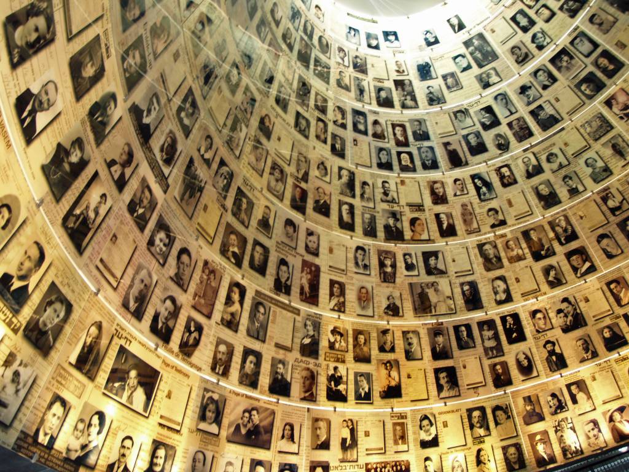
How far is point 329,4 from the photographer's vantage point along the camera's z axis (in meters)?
19.1

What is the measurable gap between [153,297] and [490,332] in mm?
9168

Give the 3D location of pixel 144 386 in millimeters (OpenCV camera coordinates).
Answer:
(-2828, 2511, 8367)

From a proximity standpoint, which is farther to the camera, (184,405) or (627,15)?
(627,15)

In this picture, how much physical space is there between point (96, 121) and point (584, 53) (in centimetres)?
1523

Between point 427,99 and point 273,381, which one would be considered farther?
point 427,99

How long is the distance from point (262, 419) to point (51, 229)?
19.7ft

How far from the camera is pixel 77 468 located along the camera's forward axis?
6.74 meters

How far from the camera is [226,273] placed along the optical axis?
1129cm

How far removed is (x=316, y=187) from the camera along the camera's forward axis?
1526 centimetres

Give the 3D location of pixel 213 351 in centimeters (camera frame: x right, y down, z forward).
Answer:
(-206, 234, 1022)

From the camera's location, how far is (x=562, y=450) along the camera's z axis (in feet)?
37.4

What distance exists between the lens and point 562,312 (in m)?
13.4

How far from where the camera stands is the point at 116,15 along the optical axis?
8.38m

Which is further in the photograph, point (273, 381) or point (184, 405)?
point (273, 381)

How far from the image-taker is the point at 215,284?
35.6ft

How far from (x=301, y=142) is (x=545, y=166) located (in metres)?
7.70

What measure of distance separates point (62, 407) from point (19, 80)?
4.21 meters

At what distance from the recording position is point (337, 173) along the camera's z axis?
16.1 m

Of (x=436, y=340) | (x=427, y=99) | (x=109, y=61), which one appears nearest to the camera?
(x=109, y=61)

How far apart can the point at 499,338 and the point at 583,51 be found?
9831 mm

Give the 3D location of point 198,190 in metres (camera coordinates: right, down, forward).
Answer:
(-2.53, -1.00, 10.99)

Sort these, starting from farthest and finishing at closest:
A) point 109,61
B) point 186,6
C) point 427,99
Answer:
1. point 427,99
2. point 186,6
3. point 109,61
